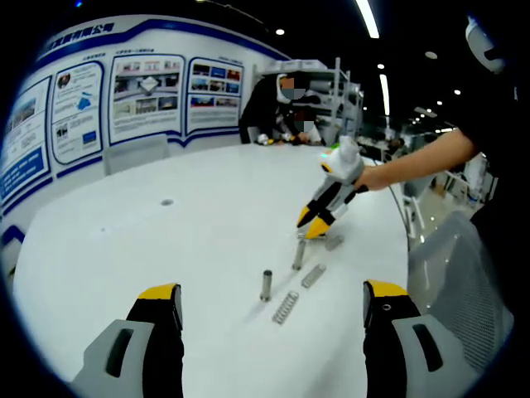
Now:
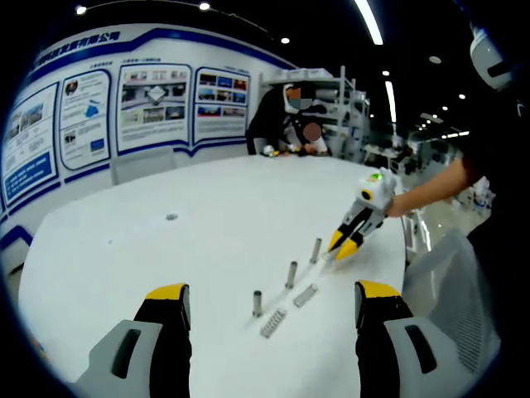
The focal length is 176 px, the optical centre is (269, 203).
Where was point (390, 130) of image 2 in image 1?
[383, 123]
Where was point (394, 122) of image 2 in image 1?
[387, 115]
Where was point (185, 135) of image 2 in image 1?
[177, 126]
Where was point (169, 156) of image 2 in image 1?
[162, 146]
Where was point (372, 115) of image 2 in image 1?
[365, 108]
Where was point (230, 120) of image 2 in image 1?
[223, 110]
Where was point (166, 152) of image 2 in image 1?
[159, 143]
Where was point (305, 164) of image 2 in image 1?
[300, 152]
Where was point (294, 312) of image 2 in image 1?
[303, 293]
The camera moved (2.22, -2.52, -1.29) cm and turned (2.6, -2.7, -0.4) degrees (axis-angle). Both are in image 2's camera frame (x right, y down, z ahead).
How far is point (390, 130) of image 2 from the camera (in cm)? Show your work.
Match in image 1: (383, 123)
Lens distortion: too large to triangulate
Estimated depth: about 369.0 cm
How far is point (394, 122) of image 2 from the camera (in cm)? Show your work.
Match in image 1: (387, 115)
Lens distortion: too large to triangulate
Estimated depth: about 353.2 cm
